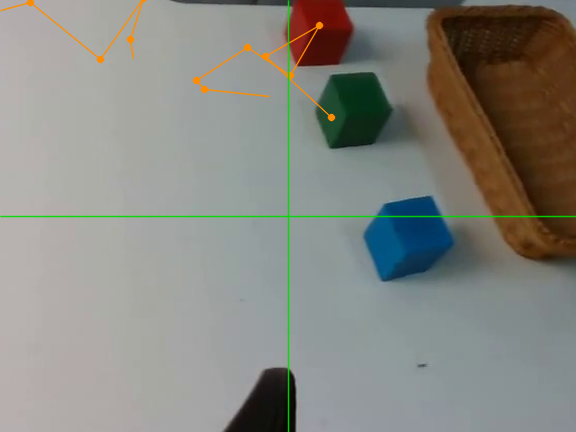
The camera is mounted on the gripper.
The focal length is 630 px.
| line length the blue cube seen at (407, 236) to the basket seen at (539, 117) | 30 cm |
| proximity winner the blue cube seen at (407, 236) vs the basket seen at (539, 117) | the blue cube |
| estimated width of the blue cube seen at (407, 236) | 7 cm |
